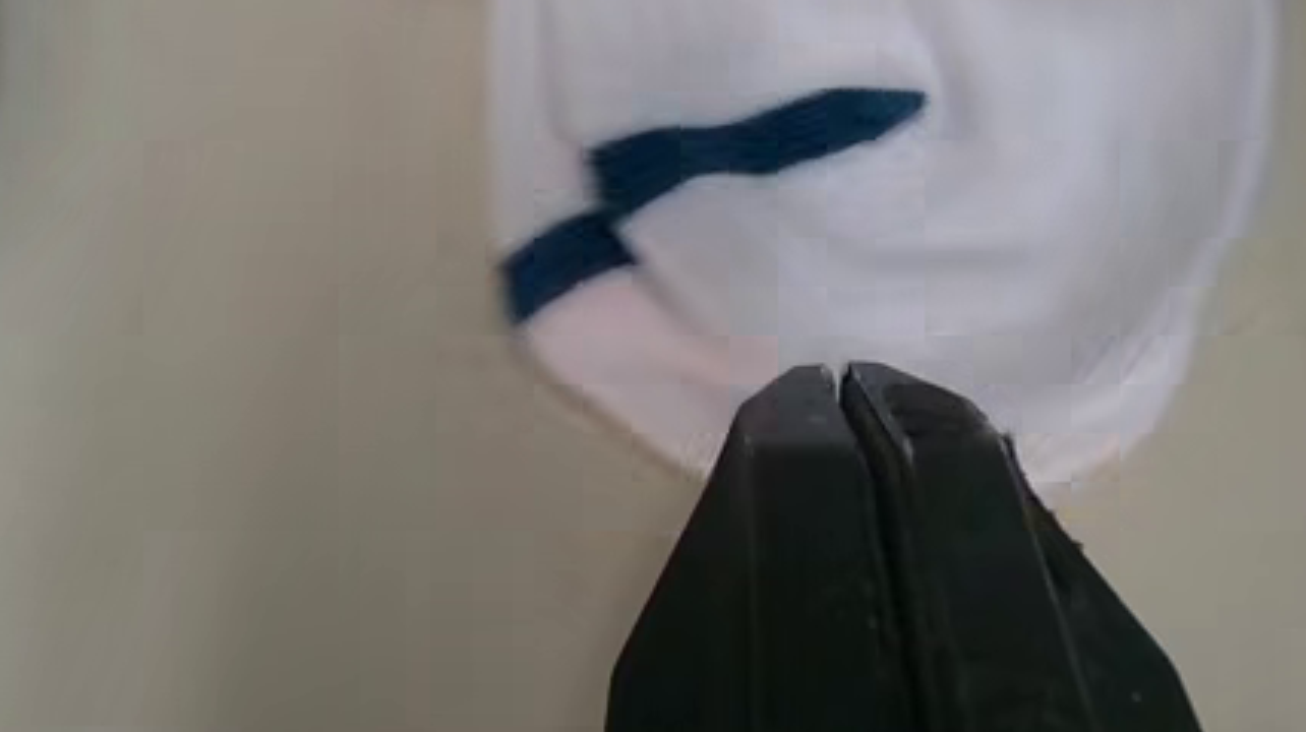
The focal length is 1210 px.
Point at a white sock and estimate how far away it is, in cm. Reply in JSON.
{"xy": [1045, 86], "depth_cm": 13.1}
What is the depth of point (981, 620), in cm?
6.2
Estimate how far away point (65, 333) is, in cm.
12.8
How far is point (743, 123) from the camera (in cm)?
12.7
